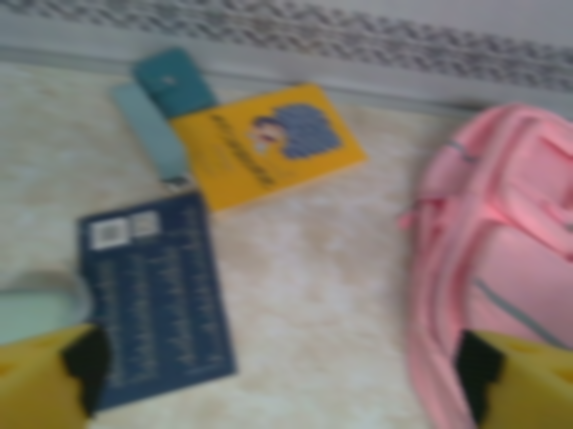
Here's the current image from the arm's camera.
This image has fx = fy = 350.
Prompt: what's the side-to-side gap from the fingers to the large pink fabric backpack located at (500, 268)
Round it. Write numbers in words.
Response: Nine inches right

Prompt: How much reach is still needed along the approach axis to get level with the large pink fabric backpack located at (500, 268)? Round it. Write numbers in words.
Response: Nine inches

